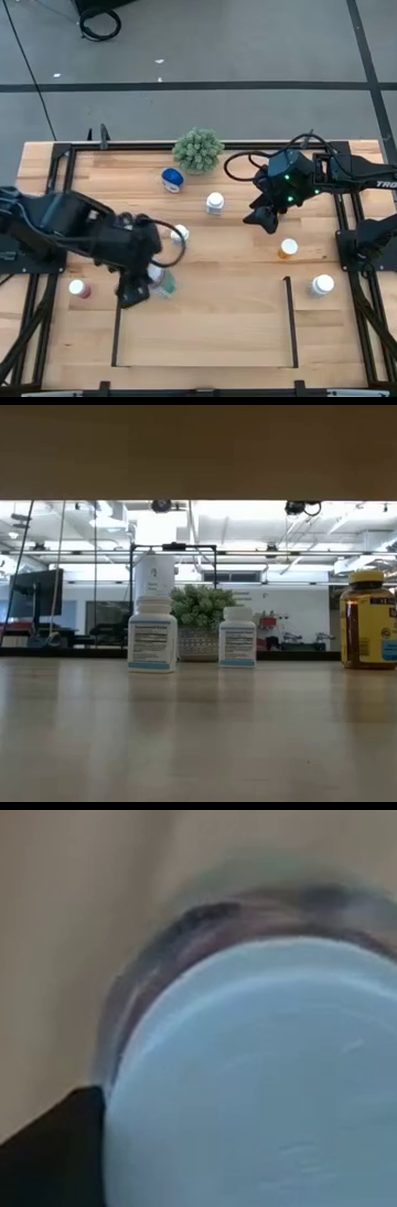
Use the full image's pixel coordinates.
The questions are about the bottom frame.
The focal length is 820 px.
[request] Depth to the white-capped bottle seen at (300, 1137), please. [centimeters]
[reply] That's 9.3 cm.
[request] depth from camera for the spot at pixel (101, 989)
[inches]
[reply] The spot at pixel (101, 989) sits about 16.5 in away.
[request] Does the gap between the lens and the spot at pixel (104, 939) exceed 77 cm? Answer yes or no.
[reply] No
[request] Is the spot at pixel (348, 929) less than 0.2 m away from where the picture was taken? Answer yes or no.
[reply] Yes
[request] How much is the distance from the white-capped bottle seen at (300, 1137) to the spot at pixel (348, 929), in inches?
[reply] Straight line: 1.1 in.
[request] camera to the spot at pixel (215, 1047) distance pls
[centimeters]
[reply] Looks like 9.1 cm.
